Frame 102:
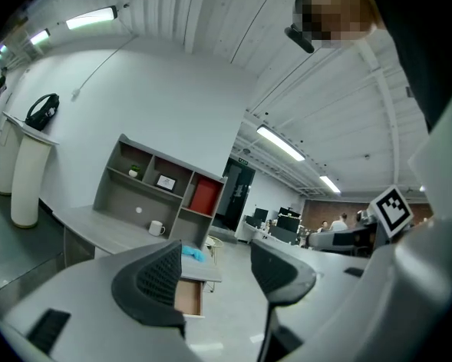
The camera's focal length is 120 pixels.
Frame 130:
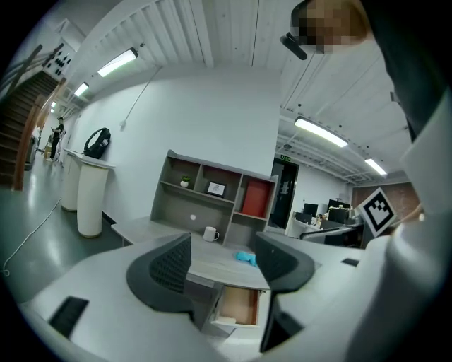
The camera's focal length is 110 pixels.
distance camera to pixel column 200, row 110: 3.3 feet
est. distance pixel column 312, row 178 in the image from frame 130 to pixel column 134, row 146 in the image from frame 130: 15.9 feet
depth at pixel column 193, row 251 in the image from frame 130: 1.8 feet
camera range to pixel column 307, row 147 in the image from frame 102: 7.9 feet
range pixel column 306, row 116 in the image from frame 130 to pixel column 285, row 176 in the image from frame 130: 8.6 feet
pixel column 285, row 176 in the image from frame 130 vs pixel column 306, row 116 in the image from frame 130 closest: pixel column 306, row 116 in the image from frame 130
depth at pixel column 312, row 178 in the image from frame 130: 10.9 feet
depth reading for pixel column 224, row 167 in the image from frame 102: 3.5 feet
